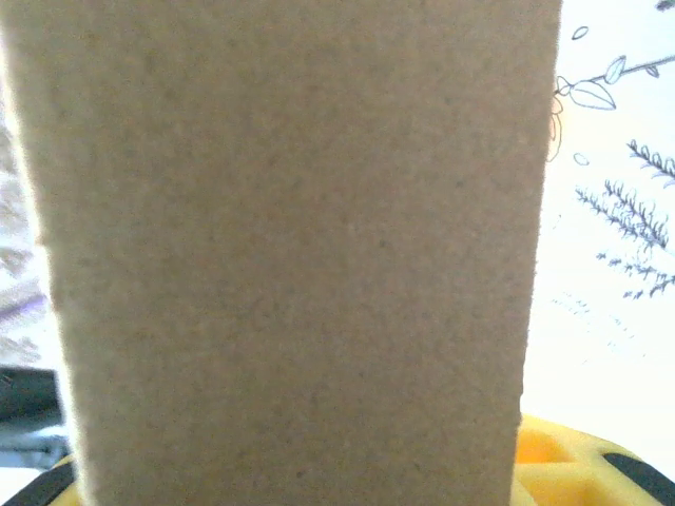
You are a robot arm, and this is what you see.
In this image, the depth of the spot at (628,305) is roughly 11.0 cm.
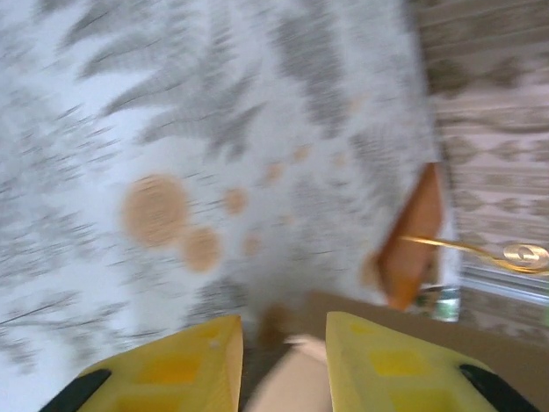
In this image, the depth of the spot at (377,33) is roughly 35.6 cm.
